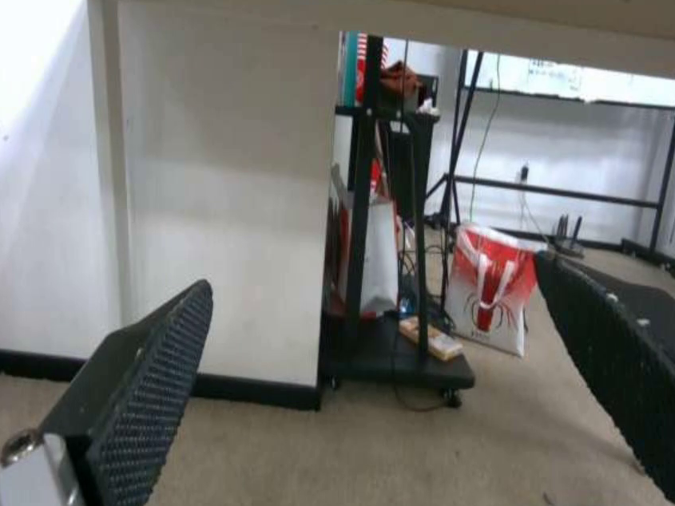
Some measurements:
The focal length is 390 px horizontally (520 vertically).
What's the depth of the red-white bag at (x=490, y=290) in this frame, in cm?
131.1 cm

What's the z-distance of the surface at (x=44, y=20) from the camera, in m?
0.780 m

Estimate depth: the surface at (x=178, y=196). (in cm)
85.6 cm

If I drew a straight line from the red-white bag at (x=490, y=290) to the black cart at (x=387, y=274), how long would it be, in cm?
41.4 cm

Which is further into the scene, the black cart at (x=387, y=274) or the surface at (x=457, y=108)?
the surface at (x=457, y=108)

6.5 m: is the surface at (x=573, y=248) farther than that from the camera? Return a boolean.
false

